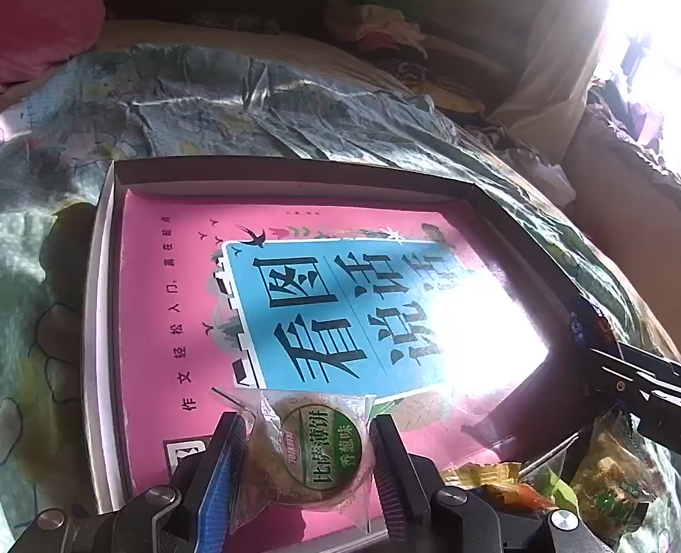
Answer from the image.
distance camera the point at (523, 167)
(in metres) A rough figure will do. Use a full sentence. The range from the camera to the point at (523, 167) is 1.32 meters.
0.2 meters — is the point at (328, 222) closer than that to the camera? No
What's the camera depth reading for the point at (140, 444)? (in metres) A rough figure will do. Answer in a sentence. The distance from the camera to the point at (140, 444) comes out to 0.11 meters.
Which of the point at (228, 548) and the point at (181, 415) is at the front, depth-wise? Use a full sentence. The nearer to the camera, of the point at (228, 548) and the point at (181, 415), is the point at (228, 548).
From where this photo was taken, how far away is the point at (2, 478)? (in metres) A rough figure will do. Answer in a sentence. The distance from the camera to the point at (2, 478) comes out to 0.08 meters.
How far into the scene is the point at (146, 504), counting from the camera? (in metres) A rough figure will do. Tell me briefly. The depth at the point at (146, 504) is 0.06 meters.
